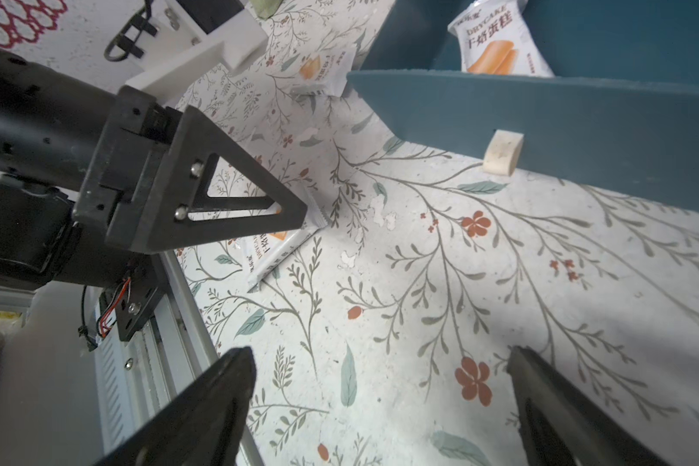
Question: Please say if the white cookie packet at <267, 248> is on the left or right of the tool. Tell me briefly.
Answer: Should be left.

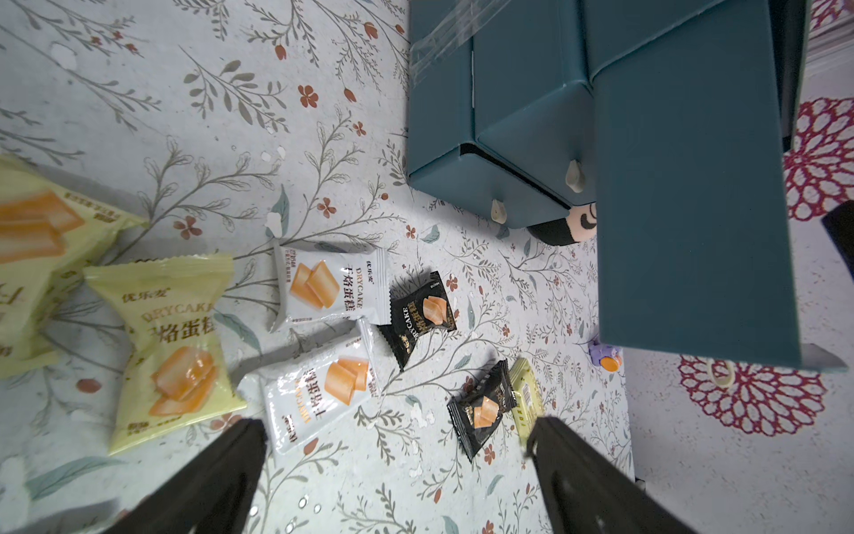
Question: Please say if the white packet at <330, 284> is on the left or right of the tool. Tell me briefly.
Answer: Should be left.

